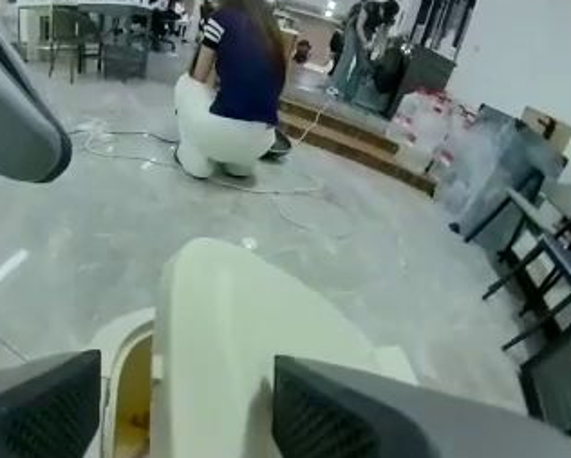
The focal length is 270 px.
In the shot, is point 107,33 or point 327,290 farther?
point 107,33

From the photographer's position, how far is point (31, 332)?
41.8 cm

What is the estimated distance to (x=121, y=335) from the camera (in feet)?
0.604

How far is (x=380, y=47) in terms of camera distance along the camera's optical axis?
8.661 ft

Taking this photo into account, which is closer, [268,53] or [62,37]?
[268,53]

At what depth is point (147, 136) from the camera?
1.349 m

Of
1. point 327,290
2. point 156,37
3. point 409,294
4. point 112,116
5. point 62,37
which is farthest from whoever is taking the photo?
point 156,37

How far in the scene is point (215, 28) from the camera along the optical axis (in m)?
0.918

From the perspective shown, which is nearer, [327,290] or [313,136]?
[327,290]

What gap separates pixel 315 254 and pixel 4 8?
4.239 meters

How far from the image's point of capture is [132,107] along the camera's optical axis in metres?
1.665

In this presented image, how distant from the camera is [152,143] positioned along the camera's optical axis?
1.310 metres

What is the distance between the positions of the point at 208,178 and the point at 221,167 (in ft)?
0.408

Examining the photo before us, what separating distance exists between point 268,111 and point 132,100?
4.687 ft

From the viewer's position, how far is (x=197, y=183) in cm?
115.3

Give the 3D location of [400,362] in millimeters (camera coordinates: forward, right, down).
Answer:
(281, 126, 137)

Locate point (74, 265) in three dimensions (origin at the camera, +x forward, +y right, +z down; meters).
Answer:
(0.598, -0.572, 0.107)

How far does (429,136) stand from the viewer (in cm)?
212.6

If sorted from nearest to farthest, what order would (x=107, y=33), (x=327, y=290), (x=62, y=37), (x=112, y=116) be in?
(x=327, y=290), (x=112, y=116), (x=62, y=37), (x=107, y=33)

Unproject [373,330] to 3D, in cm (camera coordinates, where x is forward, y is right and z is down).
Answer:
(87.1, 28.7, 31.3)

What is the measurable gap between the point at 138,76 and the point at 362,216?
2632mm

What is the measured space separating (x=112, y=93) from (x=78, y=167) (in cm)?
138.7

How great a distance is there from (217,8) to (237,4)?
0.087 metres
